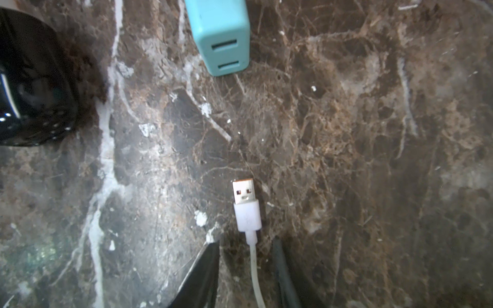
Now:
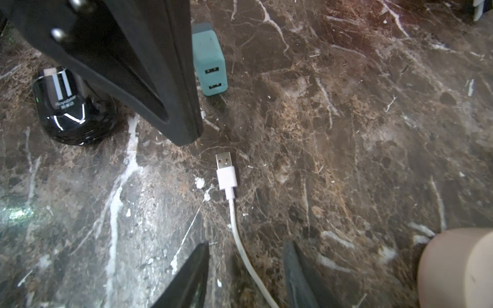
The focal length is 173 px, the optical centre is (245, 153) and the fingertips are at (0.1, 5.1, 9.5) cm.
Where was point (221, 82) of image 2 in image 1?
[239, 59]
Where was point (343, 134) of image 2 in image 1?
[414, 170]
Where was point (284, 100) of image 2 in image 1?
[336, 98]
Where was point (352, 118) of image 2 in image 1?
[436, 145]
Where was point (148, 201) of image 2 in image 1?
[134, 234]
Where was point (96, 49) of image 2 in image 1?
out of view
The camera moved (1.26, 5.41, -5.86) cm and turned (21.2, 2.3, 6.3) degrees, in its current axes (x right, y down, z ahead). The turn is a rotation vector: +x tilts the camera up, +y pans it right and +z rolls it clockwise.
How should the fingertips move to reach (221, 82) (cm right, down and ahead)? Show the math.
In image 1: (239, 59)
Lens distortion: small
With the camera's turn undone = (239, 59) rotated by (-21.2, -2.3, -6.3) degrees = (227, 132)
Shift in y = 132 - 82 = 50 px
Pixels from centre = 132 - 153 = -21 px
Depth = (focal length * move down - pixels from centre * move ahead) / shift = (173 * 5.41 - (-21) * (-5.86)) / 50 = (935.93 - 123.06) / 50 = 812.87 / 50 = 16.3 cm
Right of the camera ≈ -2.3 cm
Down from the camera ≈ -6.2 cm
Offset = (right, down, depth) - fingertips = (-2.3, -6.2, 16.3) - (0.1, 5.1, 9.5) = (-2.4, -11.3, 6.8) cm
Would the fingertips close on that exact spot? no
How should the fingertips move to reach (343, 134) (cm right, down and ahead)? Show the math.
In image 1: (414, 170)
Lens distortion: small
With the camera's turn undone = (414, 170) rotated by (-21.2, -2.3, -6.3) degrees = (419, 218)
Shift in y = 218 - 134 = 84 px
Pixels from centre = 218 - 153 = 65 px
Depth = (focal length * move down - pixels from centre * move ahead) / shift = (173 * 5.41 - 65 * (-5.86)) / 84 = (935.93 - (-380.9)) / 84 = 1316.83 / 84 = 15.7 cm
Right of the camera = (x - centre x) * depth / focal length = (343 - 245) * 15.7 / 173 = 8.9 cm
Down from the camera = (y - centre y) * depth / focal length = (134 - 153) * 15.7 / 173 = -1.7 cm
Offset = (right, down, depth) - fingertips = (8.9, -1.7, 15.7) - (0.1, 5.1, 9.5) = (8.8, -6.8, 6.2) cm
Would the fingertips close on that exact spot? no
